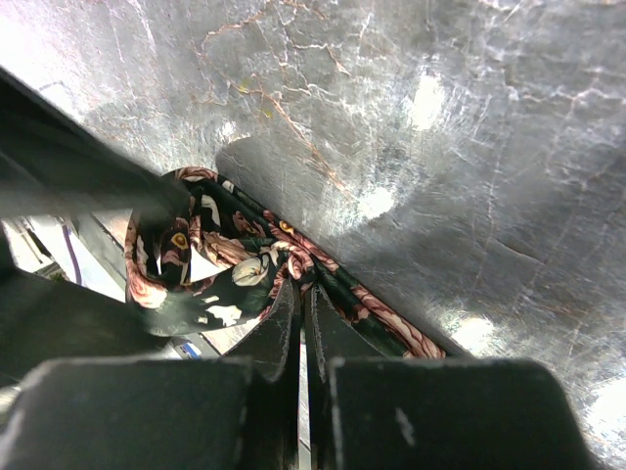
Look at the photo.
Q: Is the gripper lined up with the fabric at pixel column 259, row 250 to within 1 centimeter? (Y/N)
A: N
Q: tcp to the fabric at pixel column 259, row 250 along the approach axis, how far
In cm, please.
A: 0.7 centimeters
